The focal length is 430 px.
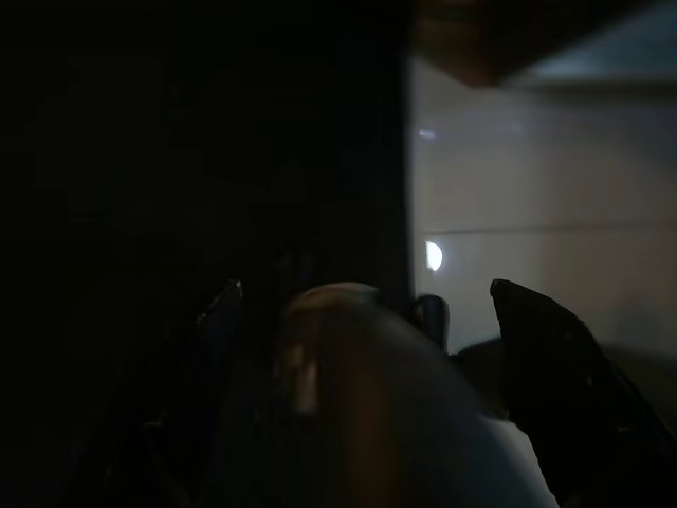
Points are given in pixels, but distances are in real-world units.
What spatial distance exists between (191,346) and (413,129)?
65.4 centimetres

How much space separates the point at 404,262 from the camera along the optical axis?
0.690m

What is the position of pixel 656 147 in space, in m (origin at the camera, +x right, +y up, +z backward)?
(0.636, 0.213, -0.868)

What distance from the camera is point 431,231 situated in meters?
0.698

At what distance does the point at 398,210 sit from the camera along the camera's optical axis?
684mm

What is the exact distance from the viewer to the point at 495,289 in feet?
0.367

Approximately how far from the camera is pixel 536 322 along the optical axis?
92 mm

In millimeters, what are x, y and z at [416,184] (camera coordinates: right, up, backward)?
(118, 109, -688)

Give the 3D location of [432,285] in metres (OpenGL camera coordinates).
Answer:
(0.146, -0.052, -0.703)

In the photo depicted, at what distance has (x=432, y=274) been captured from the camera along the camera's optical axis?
702 mm

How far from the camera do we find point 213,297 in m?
0.099

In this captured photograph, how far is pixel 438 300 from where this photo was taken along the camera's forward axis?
698 millimetres

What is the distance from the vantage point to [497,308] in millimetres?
111
